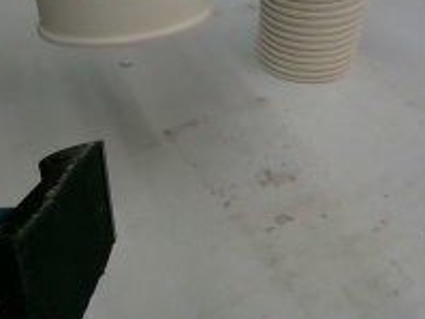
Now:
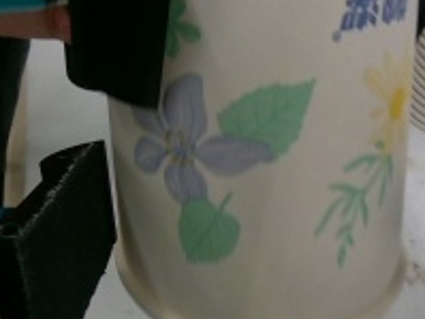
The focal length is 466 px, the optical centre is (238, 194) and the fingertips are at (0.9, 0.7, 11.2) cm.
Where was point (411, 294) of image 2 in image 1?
[264, 193]
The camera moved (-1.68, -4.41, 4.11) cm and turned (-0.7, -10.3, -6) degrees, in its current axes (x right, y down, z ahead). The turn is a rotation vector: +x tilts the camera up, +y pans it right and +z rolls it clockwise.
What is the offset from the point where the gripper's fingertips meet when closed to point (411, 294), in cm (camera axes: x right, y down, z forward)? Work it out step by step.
Match in image 1: (264, 193)
Lens distortion: small
With the camera's turn undone = (264, 193) rotated by (0.7, 10.3, 6) degrees = (350, 194)
Disparity in y = 194 - 294 = -100 px
Pixels from centre = 194 - 194 = 0 px
Depth = (focal length * move down - pixels from centre * move ahead) / disparity = (466 * (-4.41) - 0 * 4.11) / (-100) = (-2055.06 - 0) / (-100) = -2055.06 / (-100) = 20.6 cm
Right of the camera = (x - centre x) * depth / focal length = (411 - 238) * 20.6 / 466 = 7.6 cm
Down from the camera = (y - centre y) * depth / focal length = (294 - 194) * 20.6 / 466 = 4.4 cm
Offset = (right, down, depth) - fingertips = (7.6, 4.4, 20.6) - (0.9, 0.7, 11.2) = (6.7, 3.7, 9.4) cm
Between the fingers? no
